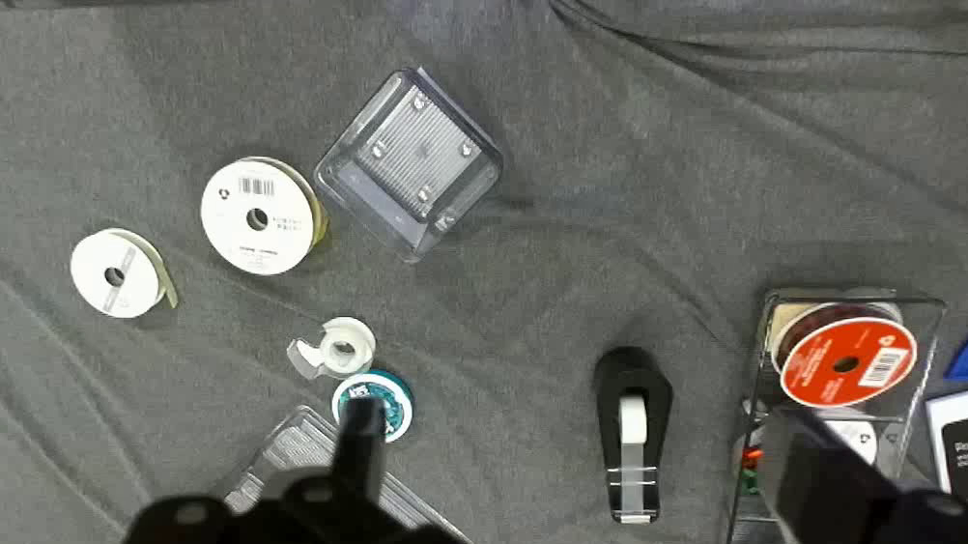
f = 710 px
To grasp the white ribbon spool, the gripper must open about 104 millimetres.
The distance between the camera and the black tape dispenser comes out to 613 millimetres.
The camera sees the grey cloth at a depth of 647 millimetres.
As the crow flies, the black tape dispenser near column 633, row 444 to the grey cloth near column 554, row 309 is 139 millimetres.
